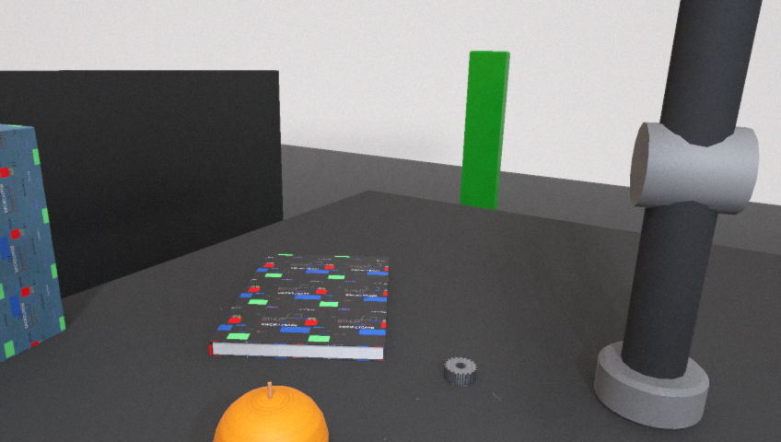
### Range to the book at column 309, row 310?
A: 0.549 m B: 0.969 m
A

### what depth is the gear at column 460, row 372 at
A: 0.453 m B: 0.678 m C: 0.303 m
A

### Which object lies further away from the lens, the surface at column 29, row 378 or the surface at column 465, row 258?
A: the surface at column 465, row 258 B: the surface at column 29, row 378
A

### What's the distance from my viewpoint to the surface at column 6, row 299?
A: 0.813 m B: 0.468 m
B

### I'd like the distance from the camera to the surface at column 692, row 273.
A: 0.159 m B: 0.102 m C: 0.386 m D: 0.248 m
C

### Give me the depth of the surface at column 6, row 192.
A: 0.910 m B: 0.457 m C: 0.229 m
B

